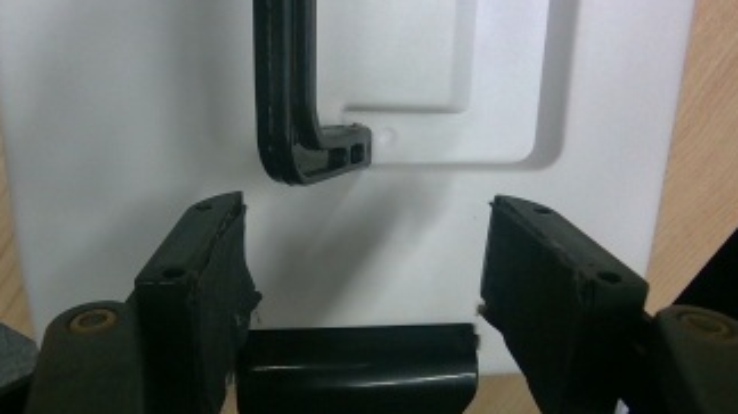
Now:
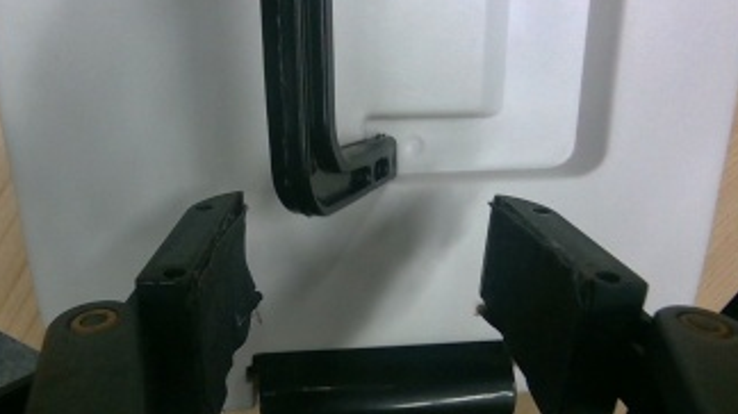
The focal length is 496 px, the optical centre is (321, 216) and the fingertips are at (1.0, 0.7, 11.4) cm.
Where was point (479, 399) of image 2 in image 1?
[445, 379]
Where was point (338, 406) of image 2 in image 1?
[314, 384]
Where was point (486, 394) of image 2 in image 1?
[451, 374]
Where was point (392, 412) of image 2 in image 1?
[366, 391]
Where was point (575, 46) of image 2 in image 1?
[534, 53]
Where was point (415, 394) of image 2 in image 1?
[388, 373]
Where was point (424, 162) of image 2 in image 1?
[397, 152]
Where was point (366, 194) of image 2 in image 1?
[343, 173]
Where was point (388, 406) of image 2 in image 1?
[362, 384]
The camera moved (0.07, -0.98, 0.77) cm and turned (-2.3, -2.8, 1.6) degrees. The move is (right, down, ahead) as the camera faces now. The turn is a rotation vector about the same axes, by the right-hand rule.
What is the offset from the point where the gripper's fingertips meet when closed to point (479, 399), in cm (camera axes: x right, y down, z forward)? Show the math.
Same point in image 1: (445, 379)
Lens distortion: small
Without the rotation = (445, 379) rotated by (2.3, 2.8, -1.6) degrees = (474, 355)
Shift in y = 355 − 399 = -44 px
Pixels from centre = 355 − 216 = 139 px
Depth = (focal length × move down − pixels from centre × move ahead) ÷ shift = (496 × (-0.98) − 139 × 0.77) ÷ (-44) = (-486.08 − 107.03) ÷ (-44) = -593.11 ÷ (-44) = 13.5 cm
Right of the camera = (x − centre x) × depth ÷ focal length = (479 − 321) × 13.5 ÷ 496 = 4.3 cm
Down from the camera = (y − centre y) × depth ÷ focal length = (399 − 216) × 13.5 ÷ 496 = 5.0 cm
Offset = (right, down, depth) − fingertips = (4.3, 5.0, 13.5) − (1.0, 0.7, 11.4) = (3.3, 4.3, 2.1) cm
If I closed now, would that point be between the fingertips? no
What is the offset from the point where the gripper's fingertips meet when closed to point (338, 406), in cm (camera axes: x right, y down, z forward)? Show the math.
Same point in image 1: (314, 384)
Lens distortion: small
Without the rotation = (314, 384) rotated by (2.3, 2.8, -1.6) degrees = (343, 362)
Shift in y = 362 − 406 = -44 px
Pixels from centre = 362 − 216 = 146 px
Depth = (focal length × move down − pixels from centre × move ahead) ÷ shift = (496 × (-0.98) − 146 × 0.77) ÷ (-44) = (-486.08 − 112.42) ÷ (-44) = -598.5 ÷ (-44) = 13.6 cm
Right of the camera = (x − centre x) × depth ÷ focal length = (338 − 321) × 13.6 ÷ 496 = 0.5 cm
Down from the camera = (y − centre y) × depth ÷ focal length = (406 − 216) × 13.6 ÷ 496 = 5.2 cm
Offset = (right, down, depth) − fingertips = (0.5, 5.2, 13.6) − (1.0, 0.7, 11.4) = (-0.5, 4.5, 2.2) cm
If I closed now, would that point be between the fingertips? no
